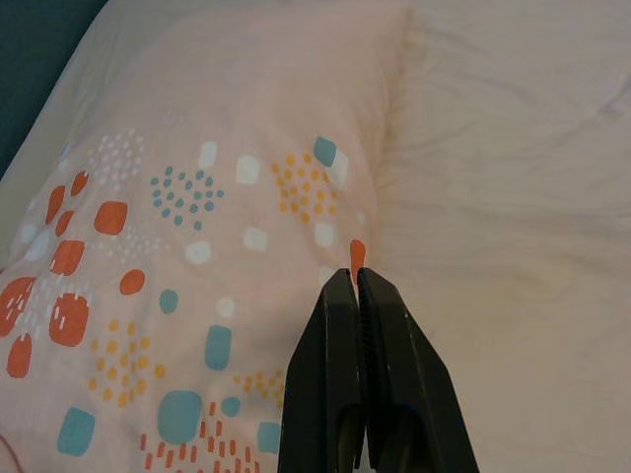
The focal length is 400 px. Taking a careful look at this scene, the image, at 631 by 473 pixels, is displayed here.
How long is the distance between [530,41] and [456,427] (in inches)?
20.42

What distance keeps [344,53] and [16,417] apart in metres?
0.39

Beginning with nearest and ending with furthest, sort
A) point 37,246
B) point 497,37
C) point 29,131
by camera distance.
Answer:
point 37,246
point 497,37
point 29,131

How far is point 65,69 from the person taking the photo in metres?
0.75

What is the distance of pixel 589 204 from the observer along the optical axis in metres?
0.35

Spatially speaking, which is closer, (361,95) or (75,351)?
(75,351)

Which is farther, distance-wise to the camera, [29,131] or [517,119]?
[29,131]

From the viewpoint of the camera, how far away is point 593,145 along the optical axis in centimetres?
37.8

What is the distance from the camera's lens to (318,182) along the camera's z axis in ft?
1.05

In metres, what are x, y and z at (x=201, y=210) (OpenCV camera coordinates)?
(-0.083, -0.018, 0.290)

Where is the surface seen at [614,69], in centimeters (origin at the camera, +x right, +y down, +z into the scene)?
(30.8, -17.1, 41.1)

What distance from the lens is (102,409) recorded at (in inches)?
9.70

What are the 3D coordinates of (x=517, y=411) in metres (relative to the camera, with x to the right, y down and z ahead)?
(0.147, 0.129, 0.292)

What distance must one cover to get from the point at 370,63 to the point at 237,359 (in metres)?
0.31

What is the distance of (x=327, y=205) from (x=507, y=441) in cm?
21.6

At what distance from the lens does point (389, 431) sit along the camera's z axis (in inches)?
2.76

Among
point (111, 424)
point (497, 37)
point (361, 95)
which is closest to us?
point (111, 424)

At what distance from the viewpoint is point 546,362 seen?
30.3 centimetres

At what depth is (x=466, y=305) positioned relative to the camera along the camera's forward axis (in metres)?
0.34

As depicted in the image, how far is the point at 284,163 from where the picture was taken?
31.4 cm

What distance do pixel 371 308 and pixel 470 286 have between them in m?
0.28

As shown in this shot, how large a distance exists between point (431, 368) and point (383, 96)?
1.232ft
